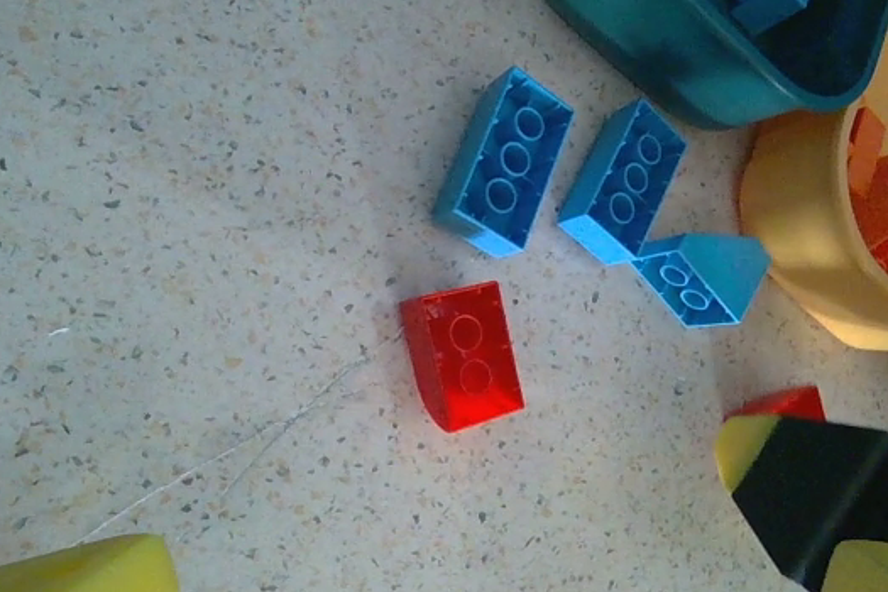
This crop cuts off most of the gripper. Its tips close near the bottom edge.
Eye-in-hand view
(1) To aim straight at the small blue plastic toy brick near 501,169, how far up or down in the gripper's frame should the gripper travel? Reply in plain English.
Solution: To bring the jaws onto the small blue plastic toy brick near 501,169 vertically in the wrist view, the gripper should travel 0.015 m up.
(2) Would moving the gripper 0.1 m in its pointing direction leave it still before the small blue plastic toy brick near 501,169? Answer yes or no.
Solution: yes
